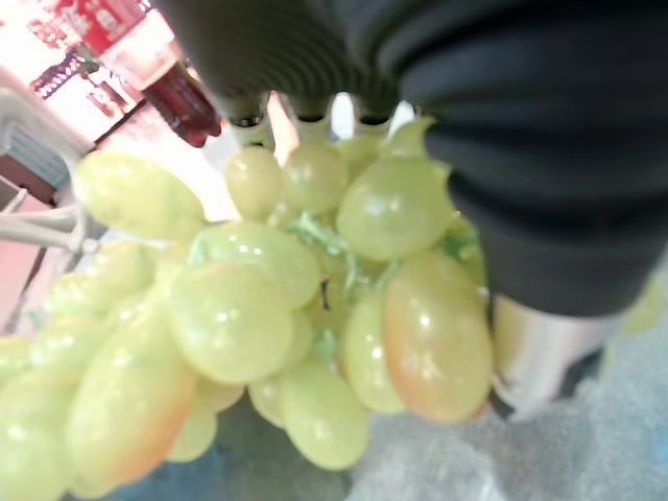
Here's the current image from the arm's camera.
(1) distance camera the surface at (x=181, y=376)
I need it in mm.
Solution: 84
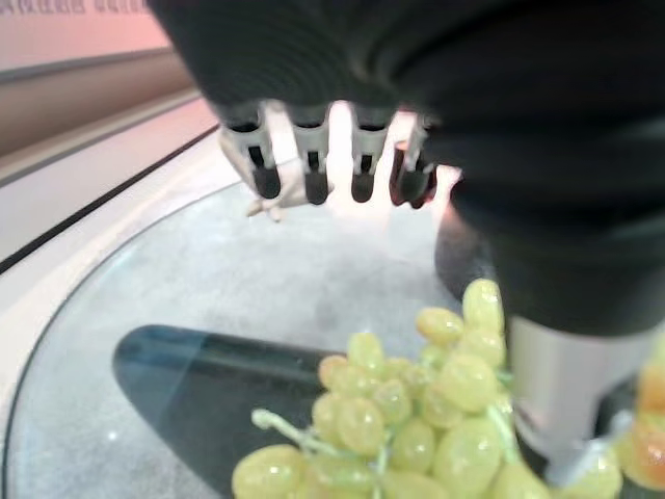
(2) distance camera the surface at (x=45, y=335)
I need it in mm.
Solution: 241
